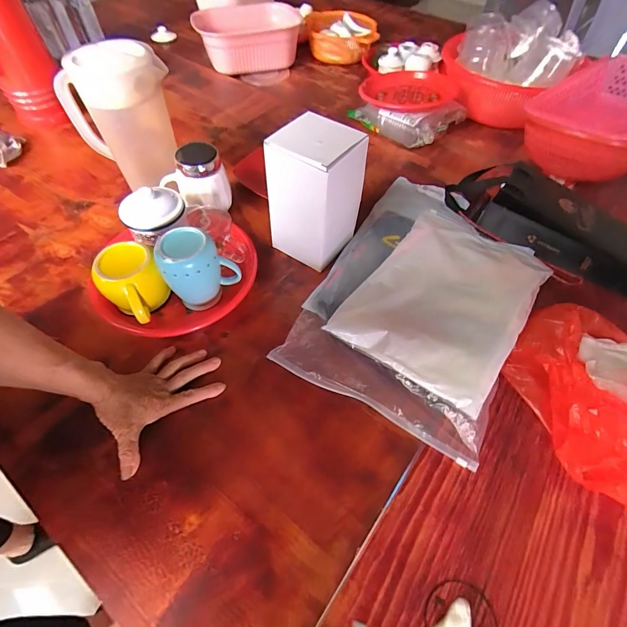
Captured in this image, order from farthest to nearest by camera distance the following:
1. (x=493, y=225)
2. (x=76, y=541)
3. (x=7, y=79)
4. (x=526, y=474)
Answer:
(x=7, y=79) > (x=493, y=225) > (x=526, y=474) > (x=76, y=541)

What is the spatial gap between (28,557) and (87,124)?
921 millimetres

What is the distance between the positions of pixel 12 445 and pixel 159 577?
0.831 feet

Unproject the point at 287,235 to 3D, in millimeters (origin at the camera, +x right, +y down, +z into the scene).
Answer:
(-45, -134, 598)

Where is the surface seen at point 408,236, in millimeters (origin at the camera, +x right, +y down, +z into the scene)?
(162, -131, 596)

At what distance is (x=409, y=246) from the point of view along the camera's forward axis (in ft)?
1.919

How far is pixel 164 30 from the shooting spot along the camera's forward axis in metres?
1.188

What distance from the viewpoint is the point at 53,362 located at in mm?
346

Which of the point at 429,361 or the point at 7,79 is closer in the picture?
the point at 429,361

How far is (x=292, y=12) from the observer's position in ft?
3.517

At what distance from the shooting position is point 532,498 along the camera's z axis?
1.380ft

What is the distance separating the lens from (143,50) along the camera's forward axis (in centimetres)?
53.4

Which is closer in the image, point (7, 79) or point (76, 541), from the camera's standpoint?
point (76, 541)

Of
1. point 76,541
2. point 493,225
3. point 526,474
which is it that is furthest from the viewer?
point 493,225

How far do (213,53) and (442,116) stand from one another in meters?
0.661

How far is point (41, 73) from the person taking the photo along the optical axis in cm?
77.7

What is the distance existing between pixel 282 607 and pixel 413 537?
15.6 cm

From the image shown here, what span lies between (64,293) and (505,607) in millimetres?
716

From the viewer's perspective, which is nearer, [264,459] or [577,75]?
[264,459]

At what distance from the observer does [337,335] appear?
1.648 feet

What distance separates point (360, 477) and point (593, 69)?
102.4 cm

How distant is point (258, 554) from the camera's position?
15.13 inches

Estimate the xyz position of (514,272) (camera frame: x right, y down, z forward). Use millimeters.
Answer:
(301, -62, 525)
